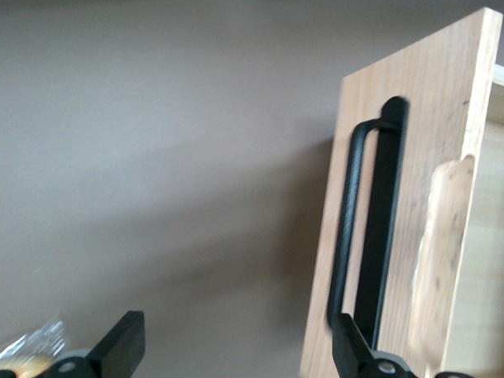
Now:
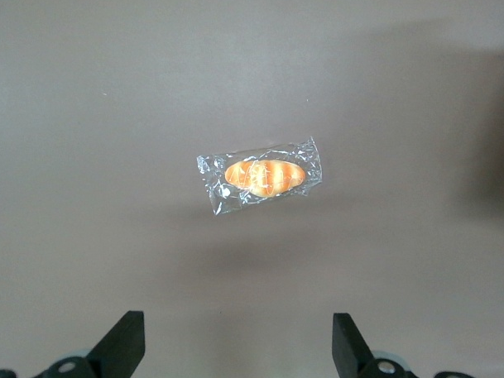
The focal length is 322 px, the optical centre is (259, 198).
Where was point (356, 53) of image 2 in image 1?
[101, 204]
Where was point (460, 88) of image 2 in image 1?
[241, 216]
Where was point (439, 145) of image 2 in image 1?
[234, 282]
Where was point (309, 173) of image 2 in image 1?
hidden
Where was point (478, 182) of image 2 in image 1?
[289, 306]
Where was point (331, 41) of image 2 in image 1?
[62, 197]
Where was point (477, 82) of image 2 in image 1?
[257, 205]
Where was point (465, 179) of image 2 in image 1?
[274, 308]
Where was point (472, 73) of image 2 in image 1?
[249, 197]
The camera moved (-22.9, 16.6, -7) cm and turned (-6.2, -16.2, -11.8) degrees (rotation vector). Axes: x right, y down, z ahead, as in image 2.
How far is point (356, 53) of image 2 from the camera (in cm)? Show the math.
In image 1: (101, 204)
Lens distortion: small
Without the rotation = (101, 204) rotated by (6.2, 16.2, 11.8) degrees = (207, 149)
Parallax in x = 207 - 356 = -149 px
Pixels from centre = 207 - 259 = -52 px
Depth = (focal length × move right - pixels from centre × move ahead) / parallax = (322 × (-22.9) - (-52) × (-7)) / (-149) = (-7373.8 - 364) / (-149) = -7737.8 / (-149) = 51.9 cm
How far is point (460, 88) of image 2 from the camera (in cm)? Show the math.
In image 1: (241, 216)
Lens distortion: small
Without the rotation = (241, 216) rotated by (6.2, 16.2, 11.8) degrees = (333, 187)
Parallax in x = 333 - 460 = -127 px
Pixels from centre = 333 - 259 = 74 px
Depth = (focal length × move right - pixels from centre × move ahead) / parallax = (322 × (-22.9) - 74 × (-7)) / (-127) = (-7373.8 - (-518)) / (-127) = -6855.8 / (-127) = 54.0 cm
